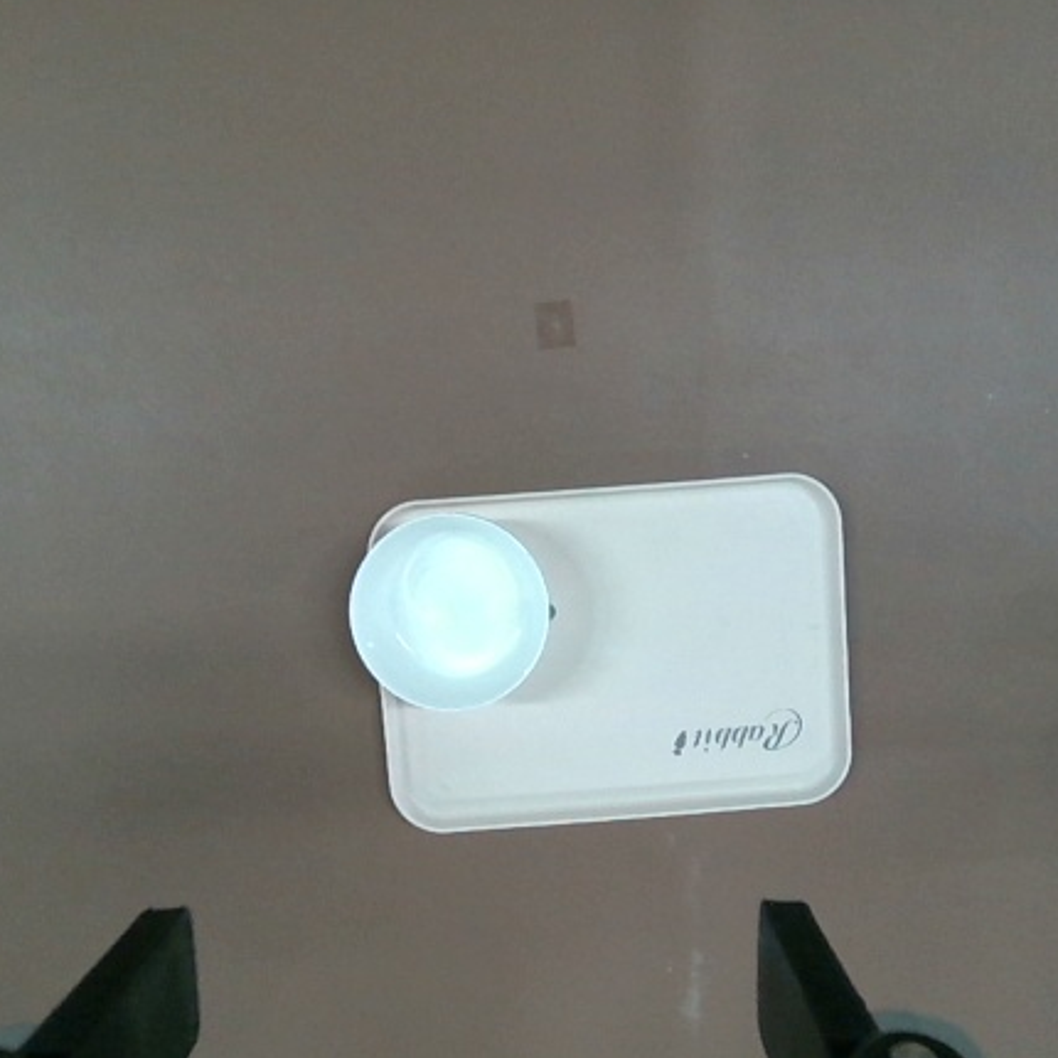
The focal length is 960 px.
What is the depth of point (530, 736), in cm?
63.0
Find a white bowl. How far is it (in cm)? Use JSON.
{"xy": [449, 601], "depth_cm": 60.2}
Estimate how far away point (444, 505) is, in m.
0.615
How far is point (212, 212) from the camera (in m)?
0.598
